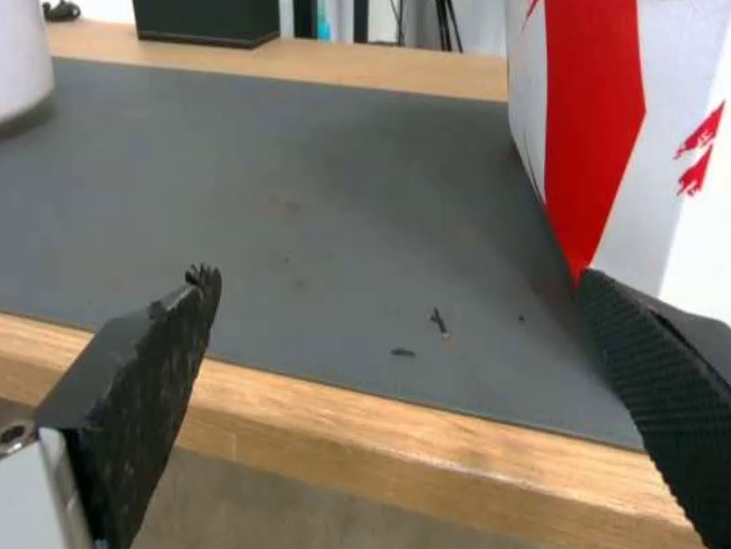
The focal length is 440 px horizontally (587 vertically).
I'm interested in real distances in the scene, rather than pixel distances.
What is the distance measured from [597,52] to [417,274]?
11.9 cm

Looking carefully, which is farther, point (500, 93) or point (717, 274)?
point (500, 93)

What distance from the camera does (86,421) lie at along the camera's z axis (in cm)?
7.3

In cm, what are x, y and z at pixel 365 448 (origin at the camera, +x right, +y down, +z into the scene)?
(0.0, 5.2, 17.4)

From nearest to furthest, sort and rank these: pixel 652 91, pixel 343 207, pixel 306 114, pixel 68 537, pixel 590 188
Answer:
pixel 68 537 → pixel 652 91 → pixel 590 188 → pixel 343 207 → pixel 306 114

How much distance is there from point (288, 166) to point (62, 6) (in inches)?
29.84

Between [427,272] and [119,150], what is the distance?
28.6 centimetres

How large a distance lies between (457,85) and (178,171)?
0.359 meters

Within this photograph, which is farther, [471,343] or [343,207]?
[343,207]

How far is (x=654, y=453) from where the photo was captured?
0.315 feet

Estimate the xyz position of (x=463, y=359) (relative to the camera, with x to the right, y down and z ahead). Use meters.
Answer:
(0.045, 0.029, 0.202)

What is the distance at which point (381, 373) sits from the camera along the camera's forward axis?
0.642 feet

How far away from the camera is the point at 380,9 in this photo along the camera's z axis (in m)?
1.775

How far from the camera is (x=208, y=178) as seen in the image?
13.42 inches

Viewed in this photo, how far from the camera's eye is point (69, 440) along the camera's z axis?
0.073 metres

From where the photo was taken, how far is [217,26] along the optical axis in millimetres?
697

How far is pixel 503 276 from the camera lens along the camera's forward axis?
9.88 inches

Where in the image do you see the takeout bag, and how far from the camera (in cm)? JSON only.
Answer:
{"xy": [657, 95], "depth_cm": 15.7}
